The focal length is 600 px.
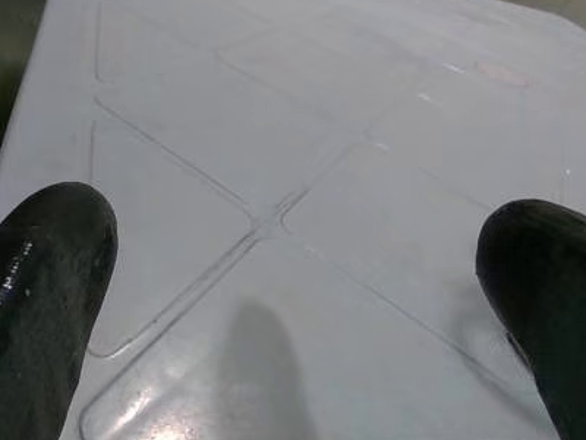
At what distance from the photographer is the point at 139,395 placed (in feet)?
0.492

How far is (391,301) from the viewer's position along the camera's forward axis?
0.696ft

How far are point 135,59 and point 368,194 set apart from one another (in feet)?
0.510

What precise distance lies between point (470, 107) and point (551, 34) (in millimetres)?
458

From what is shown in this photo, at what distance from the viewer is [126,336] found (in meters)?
0.163

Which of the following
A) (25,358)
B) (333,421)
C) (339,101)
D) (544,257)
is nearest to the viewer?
(25,358)

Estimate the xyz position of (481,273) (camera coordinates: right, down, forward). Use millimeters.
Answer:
(33, 9, 107)

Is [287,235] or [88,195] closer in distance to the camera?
[88,195]

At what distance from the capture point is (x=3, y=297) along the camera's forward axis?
0.065 metres

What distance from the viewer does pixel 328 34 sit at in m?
0.488

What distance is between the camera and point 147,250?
7.65 inches

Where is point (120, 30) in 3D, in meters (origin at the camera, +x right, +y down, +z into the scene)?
(-0.108, -0.119, 0.358)

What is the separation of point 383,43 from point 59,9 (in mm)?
278

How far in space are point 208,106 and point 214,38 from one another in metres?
0.114

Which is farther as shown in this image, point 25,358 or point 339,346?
point 339,346

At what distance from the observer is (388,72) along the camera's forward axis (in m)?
0.444

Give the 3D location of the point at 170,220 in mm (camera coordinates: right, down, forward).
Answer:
(-44, 0, 212)

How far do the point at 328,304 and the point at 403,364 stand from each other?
30 millimetres

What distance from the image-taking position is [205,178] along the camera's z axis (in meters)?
0.243

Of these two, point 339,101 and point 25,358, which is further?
point 339,101

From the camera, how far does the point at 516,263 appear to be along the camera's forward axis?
9.5cm

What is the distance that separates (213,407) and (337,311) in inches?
2.33

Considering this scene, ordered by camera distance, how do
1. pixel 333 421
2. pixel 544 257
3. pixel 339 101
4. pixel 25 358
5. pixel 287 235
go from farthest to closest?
pixel 339 101, pixel 287 235, pixel 333 421, pixel 544 257, pixel 25 358
